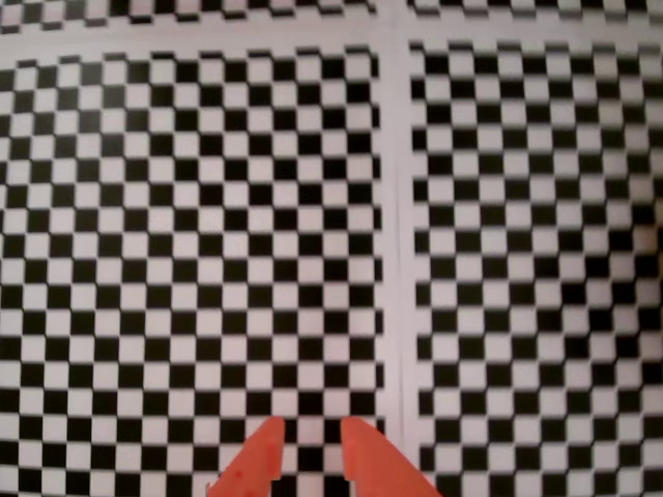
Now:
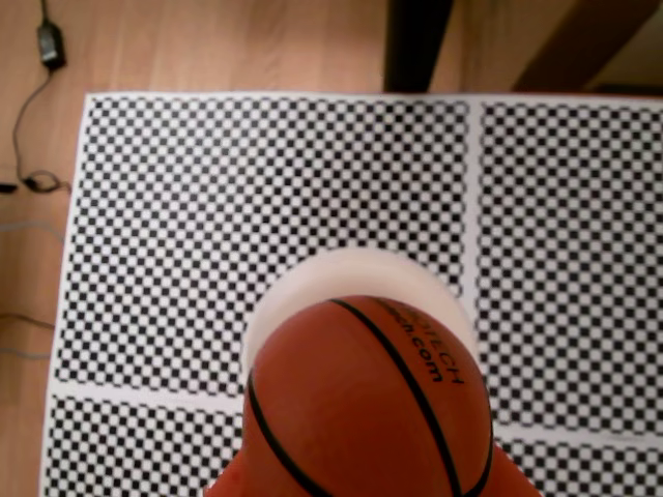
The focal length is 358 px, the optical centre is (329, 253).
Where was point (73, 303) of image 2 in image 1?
out of view
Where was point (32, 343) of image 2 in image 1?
out of view
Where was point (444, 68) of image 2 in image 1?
out of view
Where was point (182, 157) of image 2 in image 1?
out of view
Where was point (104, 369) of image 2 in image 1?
out of view
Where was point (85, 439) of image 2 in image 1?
out of view
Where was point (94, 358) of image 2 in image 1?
out of view
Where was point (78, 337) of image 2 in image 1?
out of view
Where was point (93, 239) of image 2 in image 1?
out of view
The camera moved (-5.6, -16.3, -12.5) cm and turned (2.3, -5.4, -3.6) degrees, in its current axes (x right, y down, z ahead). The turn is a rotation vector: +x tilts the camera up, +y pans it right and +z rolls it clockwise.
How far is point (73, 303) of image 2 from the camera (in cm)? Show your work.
Match in image 1: out of view, so can't triangulate
Depth by eye ~ 26.4 cm
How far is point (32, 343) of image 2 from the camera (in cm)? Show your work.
Match in image 1: out of view, so can't triangulate
Depth by eye ~ 90.9 cm
